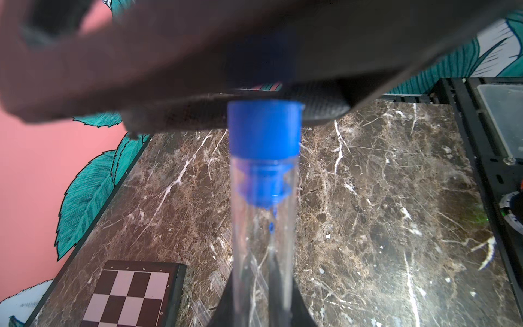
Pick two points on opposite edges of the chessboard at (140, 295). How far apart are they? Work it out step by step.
Real span ≈ 14.7 cm
Opposite edges: (93, 293), (180, 297)
Apparent span = √((180 - 93)² + (297 - 293)²) = 87 px
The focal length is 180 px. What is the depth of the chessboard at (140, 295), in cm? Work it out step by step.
Distance = focal length × real span / apparent span = 180 × 14.7 / 87 = 30.4 cm
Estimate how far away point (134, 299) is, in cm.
28.7
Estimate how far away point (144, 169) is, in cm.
46.0
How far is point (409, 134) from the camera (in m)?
0.384
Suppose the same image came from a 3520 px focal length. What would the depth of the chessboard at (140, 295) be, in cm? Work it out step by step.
Distance = focal length × real span / apparent span = 3520 × 14.7 / 87 = 594.8 cm
